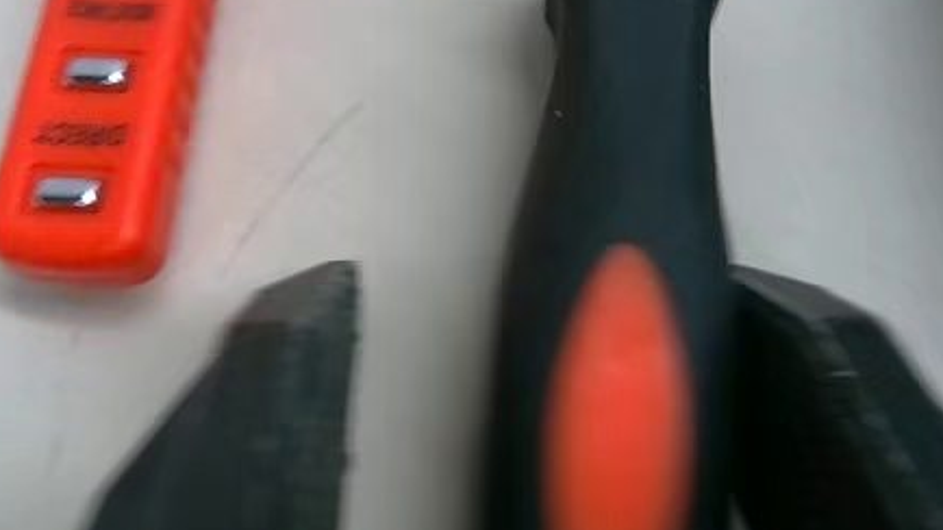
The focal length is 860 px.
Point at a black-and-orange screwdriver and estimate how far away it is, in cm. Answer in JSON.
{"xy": [611, 381], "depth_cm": 8.3}
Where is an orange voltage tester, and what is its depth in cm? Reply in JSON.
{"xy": [122, 14], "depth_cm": 10.6}
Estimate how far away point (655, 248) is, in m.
0.09
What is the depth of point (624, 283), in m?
0.09
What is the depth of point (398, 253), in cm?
10.5
